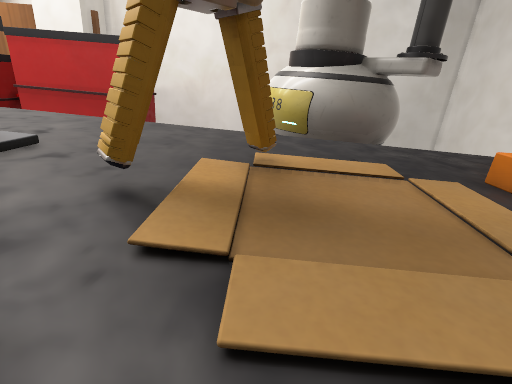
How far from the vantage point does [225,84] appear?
3525 millimetres

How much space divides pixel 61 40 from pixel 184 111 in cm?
162.5

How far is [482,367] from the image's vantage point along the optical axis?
0.088 m

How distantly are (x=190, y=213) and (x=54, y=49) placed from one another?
2.817 meters

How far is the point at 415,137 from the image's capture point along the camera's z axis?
3.504m

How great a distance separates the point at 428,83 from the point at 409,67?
3399 mm

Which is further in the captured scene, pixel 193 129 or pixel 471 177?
pixel 193 129

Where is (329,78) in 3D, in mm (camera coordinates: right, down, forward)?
(148, -229, 564)

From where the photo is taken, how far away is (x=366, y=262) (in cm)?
14.2

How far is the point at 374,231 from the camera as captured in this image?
0.174 metres

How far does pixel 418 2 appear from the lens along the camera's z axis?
3.010 meters

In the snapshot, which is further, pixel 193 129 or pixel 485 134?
pixel 485 134

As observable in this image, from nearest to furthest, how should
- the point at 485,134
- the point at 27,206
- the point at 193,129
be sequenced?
the point at 27,206 → the point at 193,129 → the point at 485,134

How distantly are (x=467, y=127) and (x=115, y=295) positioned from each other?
3.688m

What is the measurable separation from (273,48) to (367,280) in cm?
364.4

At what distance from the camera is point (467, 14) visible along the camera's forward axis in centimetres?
300.1

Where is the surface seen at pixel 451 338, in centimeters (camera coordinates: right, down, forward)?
(6.8, 5.1, 9.8)

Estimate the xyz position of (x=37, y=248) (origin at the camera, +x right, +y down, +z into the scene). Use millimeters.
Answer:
(-106, 27, 135)

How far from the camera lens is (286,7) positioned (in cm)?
315.8

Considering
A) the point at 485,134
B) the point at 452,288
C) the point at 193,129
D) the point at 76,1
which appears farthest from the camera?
the point at 76,1

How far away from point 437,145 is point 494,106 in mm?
898

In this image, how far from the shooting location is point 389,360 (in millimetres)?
88

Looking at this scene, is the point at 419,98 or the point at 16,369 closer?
the point at 16,369
